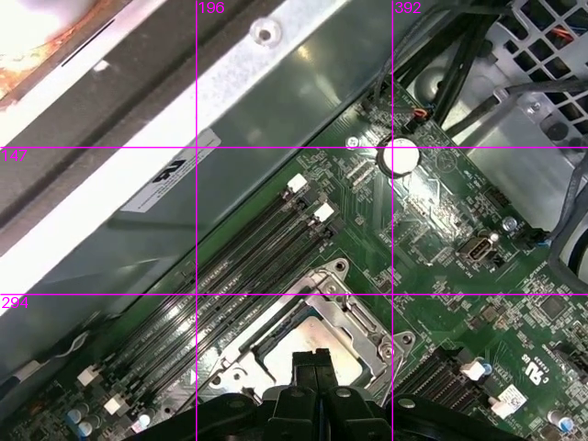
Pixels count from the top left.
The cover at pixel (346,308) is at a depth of 19.8cm.
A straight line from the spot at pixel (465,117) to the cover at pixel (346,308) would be 13.9cm long.
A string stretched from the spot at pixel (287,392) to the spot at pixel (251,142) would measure 8.1cm.
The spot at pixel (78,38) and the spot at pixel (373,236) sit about 21.7cm from each other.
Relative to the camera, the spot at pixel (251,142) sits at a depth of 12.5cm.
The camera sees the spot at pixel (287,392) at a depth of 10.7cm.
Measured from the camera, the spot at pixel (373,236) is 20.5cm away.
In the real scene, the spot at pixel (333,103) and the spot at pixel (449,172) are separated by 7.9cm, point to point.
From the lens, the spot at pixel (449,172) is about 20.7cm away.
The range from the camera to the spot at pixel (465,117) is 22.4cm.
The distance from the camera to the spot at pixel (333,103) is 18.2cm.
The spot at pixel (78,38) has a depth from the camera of 22.3cm.
